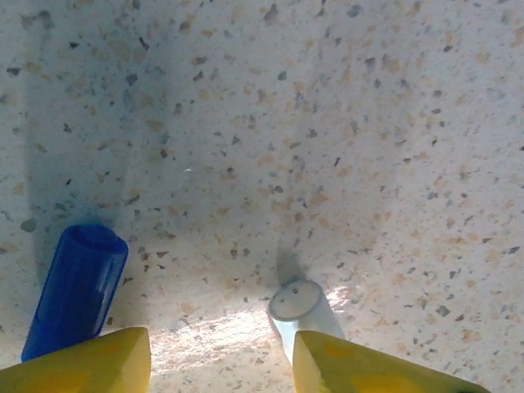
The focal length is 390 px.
Operator: If the blue pen cap at column 79, row 290 tows the white pen cap at column 304, row 307 behind it, which way is the pair heading in the image, right or left?
Robot: left
Operator: A guess about which side of the blue pen cap at column 79, row 290 the white pen cap at column 304, row 307 is on turned out incorrect. Which side was guessed, right or left?
Robot: left
